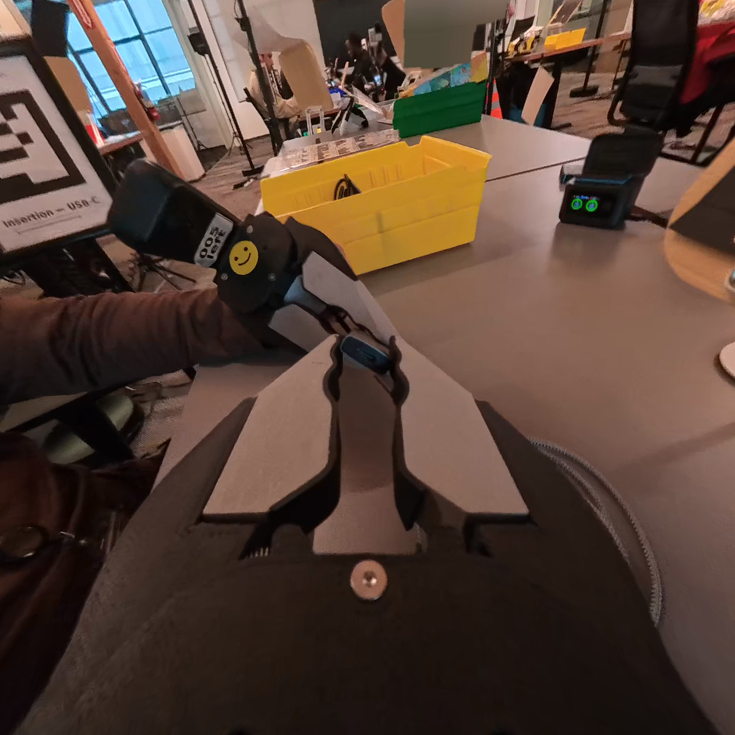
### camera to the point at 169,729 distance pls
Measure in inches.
1.4 in

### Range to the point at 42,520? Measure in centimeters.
28.6 cm

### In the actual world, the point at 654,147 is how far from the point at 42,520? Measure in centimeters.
76.1 cm

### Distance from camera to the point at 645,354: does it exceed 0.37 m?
No

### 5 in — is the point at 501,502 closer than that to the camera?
Yes

